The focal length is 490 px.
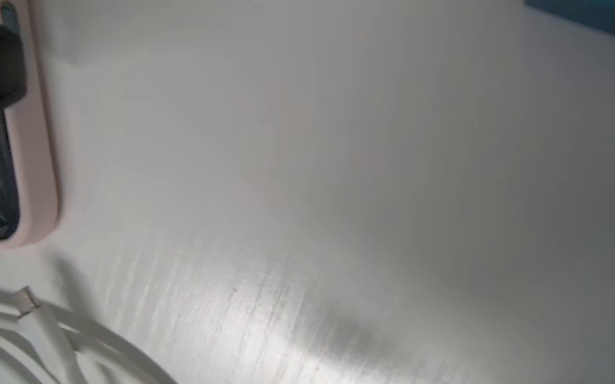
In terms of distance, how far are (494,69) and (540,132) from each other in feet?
0.049

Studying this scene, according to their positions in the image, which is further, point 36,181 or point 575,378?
point 36,181

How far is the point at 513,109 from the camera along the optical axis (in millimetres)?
101

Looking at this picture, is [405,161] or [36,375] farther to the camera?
[36,375]

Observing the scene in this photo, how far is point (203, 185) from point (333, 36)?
0.047 m

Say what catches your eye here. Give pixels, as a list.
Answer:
- cable plug (45,328)

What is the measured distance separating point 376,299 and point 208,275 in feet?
0.153

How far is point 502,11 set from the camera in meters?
0.101

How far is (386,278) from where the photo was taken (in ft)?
0.374

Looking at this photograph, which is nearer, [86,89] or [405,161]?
[405,161]

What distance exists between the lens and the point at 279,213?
0.122 metres

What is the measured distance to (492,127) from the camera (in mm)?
103

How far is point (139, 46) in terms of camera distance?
0.132m

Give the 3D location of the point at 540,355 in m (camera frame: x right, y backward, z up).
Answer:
(0.050, -0.103, -0.033)

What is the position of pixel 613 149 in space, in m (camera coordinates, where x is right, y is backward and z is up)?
(0.058, -0.096, 0.007)

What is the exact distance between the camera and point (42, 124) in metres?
0.145

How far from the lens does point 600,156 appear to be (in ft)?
0.316

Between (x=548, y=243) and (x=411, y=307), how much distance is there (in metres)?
0.032
